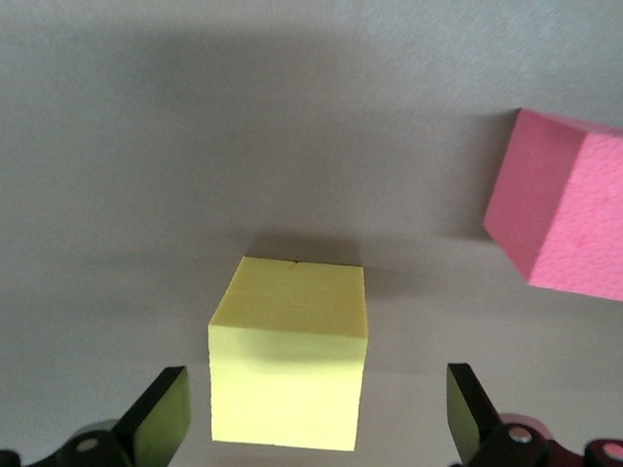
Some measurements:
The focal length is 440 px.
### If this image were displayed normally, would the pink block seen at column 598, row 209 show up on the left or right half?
right

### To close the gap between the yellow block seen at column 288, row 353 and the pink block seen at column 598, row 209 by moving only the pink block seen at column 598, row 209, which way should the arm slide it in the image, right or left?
left

